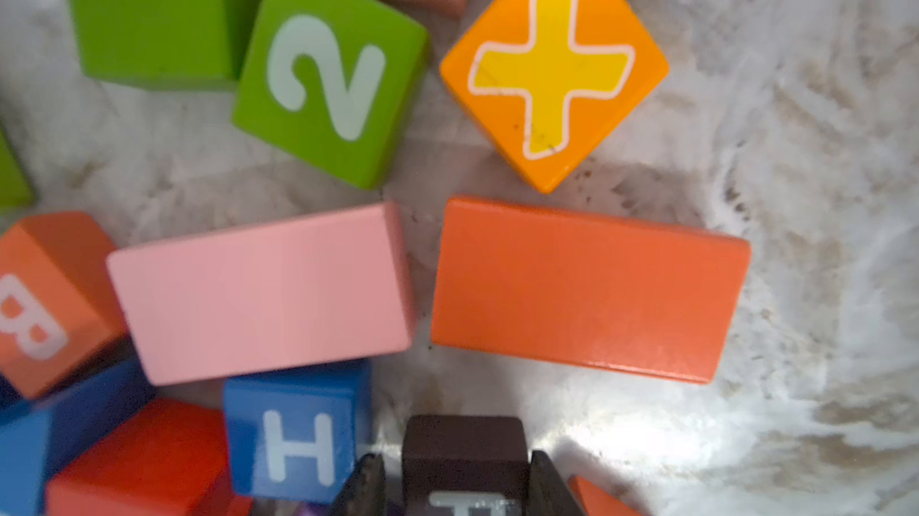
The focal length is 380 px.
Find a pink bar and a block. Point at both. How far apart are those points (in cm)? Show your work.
Pink bar: pixel (282, 293), depth ≈ 7.8 cm
Block: pixel (560, 287), depth ≈ 7.6 cm
Difference in the image plane ≈ 5.6 cm
Depth difference = 7.8 - 7.6 = 0.2 cm
Straight-line distance = √(difference in the image plane² + depth difference²) = √(5.6² + 0.2²) = 5.6 cm
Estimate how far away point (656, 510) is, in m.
0.105
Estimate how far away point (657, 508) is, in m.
0.104
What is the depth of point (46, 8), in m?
0.083
